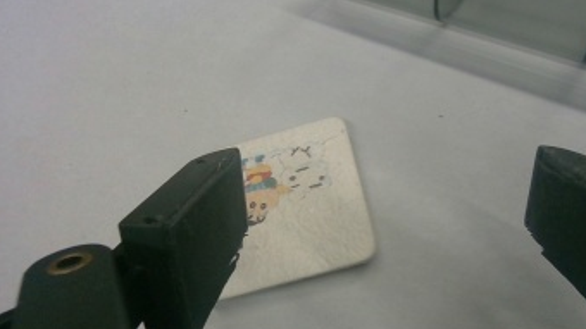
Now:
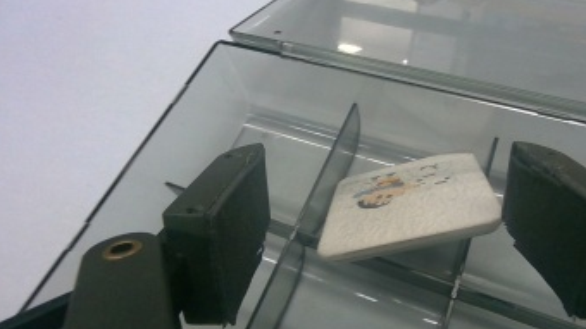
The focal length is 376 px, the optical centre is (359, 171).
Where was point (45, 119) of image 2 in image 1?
out of view
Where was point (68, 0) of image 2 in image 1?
out of view
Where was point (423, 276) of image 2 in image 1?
out of view
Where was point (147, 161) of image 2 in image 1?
out of view
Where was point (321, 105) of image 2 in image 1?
out of view
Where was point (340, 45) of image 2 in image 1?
out of view
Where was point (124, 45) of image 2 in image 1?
out of view
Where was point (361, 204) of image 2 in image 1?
moved
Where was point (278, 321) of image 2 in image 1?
out of view
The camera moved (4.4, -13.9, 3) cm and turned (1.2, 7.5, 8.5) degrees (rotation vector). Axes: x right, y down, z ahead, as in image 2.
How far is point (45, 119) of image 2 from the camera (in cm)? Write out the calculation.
Match in image 1: out of view, so can't triangulate
Estimated depth ~ 21.0 cm
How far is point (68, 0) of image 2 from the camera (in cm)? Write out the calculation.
Match in image 1: out of view, so can't triangulate
Estimated depth ~ 26.7 cm
